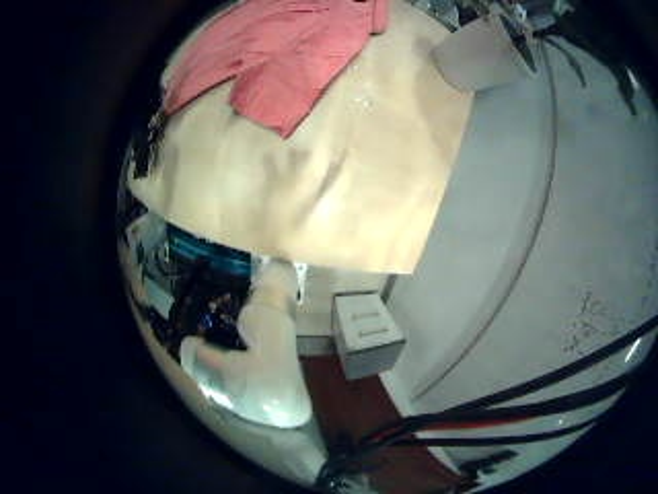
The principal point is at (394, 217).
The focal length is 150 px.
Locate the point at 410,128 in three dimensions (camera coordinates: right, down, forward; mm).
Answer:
(33, -197, 312)

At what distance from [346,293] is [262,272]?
1150 millimetres

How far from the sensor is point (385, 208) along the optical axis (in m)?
0.340

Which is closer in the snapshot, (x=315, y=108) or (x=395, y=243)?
(x=315, y=108)

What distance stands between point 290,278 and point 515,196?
851mm

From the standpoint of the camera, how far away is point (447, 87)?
12.49 inches

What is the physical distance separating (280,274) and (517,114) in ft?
3.738

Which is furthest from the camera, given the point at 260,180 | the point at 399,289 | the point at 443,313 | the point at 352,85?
the point at 399,289

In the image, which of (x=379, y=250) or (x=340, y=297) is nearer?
(x=379, y=250)

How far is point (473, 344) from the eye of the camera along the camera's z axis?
0.577m

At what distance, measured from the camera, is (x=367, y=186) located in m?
0.308

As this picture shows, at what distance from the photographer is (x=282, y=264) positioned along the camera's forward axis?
26.6 cm

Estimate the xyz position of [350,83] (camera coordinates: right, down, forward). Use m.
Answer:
(-0.086, -0.260, 0.231)

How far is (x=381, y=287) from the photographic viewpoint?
1.323 metres

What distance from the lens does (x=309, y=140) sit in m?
0.236

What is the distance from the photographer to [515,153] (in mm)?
598

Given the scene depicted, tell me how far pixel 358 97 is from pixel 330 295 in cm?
136.1

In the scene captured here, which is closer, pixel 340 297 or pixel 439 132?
pixel 439 132

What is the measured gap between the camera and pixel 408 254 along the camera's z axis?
405 mm

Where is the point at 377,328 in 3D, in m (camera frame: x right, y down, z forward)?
(-0.124, 0.771, 0.928)

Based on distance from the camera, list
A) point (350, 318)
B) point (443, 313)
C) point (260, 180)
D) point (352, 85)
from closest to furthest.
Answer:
1. point (260, 180)
2. point (352, 85)
3. point (443, 313)
4. point (350, 318)

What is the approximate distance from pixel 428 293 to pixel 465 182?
70.5 centimetres

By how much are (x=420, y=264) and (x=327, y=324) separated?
1.123 meters
